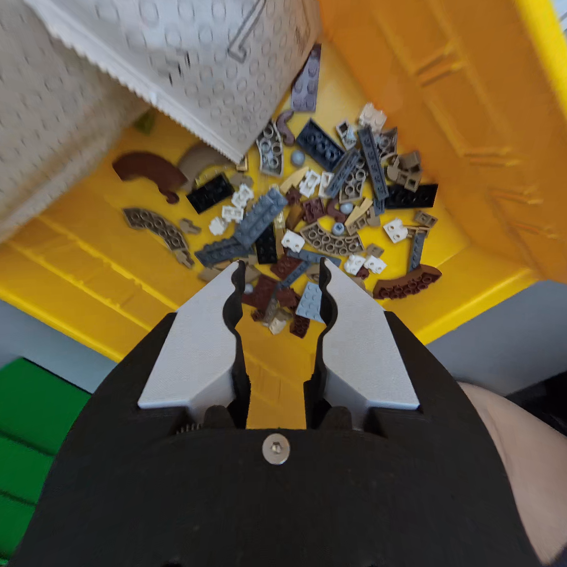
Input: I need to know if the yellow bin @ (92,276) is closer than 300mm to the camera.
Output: Yes.
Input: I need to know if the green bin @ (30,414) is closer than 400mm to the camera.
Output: Yes.
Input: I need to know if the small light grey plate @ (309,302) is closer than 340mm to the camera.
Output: Yes.
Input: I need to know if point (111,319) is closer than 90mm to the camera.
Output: No.
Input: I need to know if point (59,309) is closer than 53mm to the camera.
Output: No.
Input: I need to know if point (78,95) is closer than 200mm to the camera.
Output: Yes.
